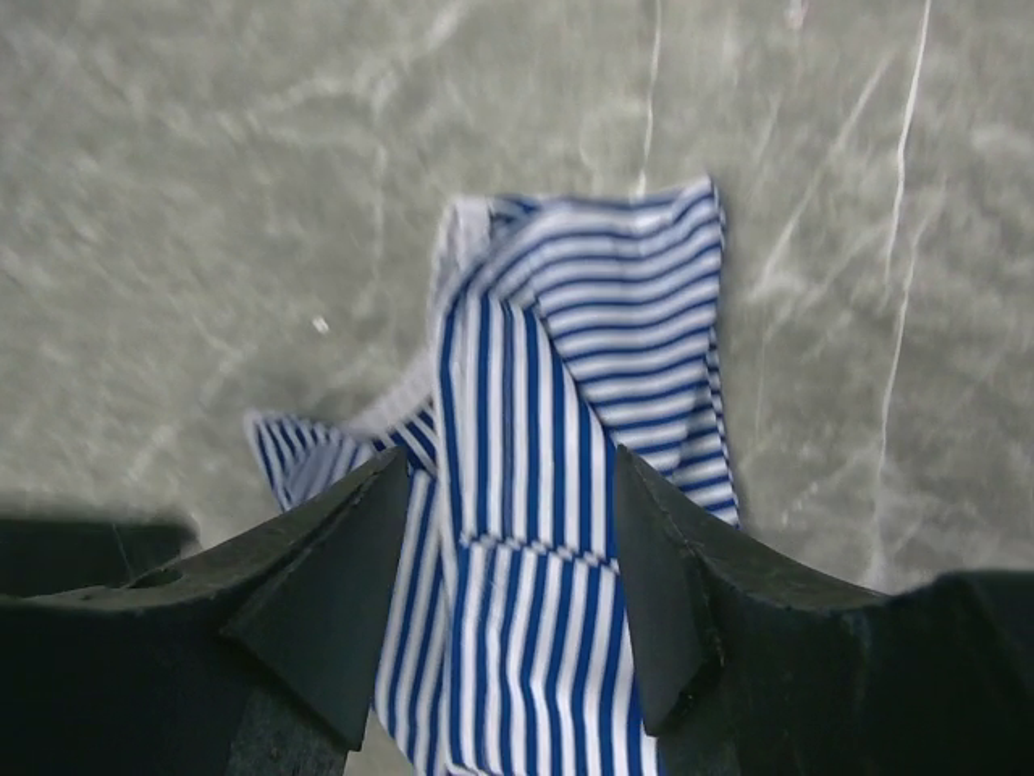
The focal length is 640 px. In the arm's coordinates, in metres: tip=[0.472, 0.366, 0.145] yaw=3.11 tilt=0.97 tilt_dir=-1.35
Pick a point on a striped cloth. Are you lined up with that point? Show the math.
Striped cloth: pixel (572, 343)
Going straight down, the gripper lands at: (624, 442)
Offset right in the picture ≈ -0.015 m
Offset up in the picture ≈ 0.040 m
Picture right, in the arm's axes = (cos(yaw), sin(yaw)) = (cos(3.11), sin(3.11)) = (-1.000, 0.032)
Picture up, in the arm's axes = (-sin(yaw), cos(yaw)) = (-0.032, -1.000)
Move = offset right × picture right + offset up × picture up = -0.015 × (-1.000, 0.032) + 0.040 × (-0.032, -1.000) = (0.014, -0.040) m
New position = tip + move = (0.472, 0.366) + (0.014, -0.040) = (0.486, 0.326) m
Length of the move = √(0.014² + (-0.040)²) = 0.042 m
Lined up (within 0.02 m)? 0.042 ≥ 0.02, so no
